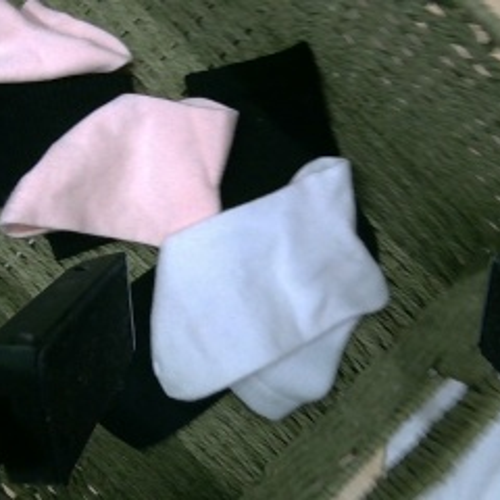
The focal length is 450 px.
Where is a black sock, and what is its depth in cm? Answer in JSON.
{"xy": [284, 103], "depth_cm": 25.3}
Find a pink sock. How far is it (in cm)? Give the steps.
Location: (121, 165)
Edges: (38, 162), (221, 174)
Apparent size = √((221 - 38)² + (174 - 162)²) = 183 px
True size ≈ 9.0 cm
Depth = focal length × true size / apparent size = 450 × 9.0 / 183 = 22.1 cm
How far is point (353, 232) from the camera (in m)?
0.23
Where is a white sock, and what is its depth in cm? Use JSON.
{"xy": [263, 282], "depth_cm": 23.2}
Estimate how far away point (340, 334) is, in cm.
24.1
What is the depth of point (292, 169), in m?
0.26
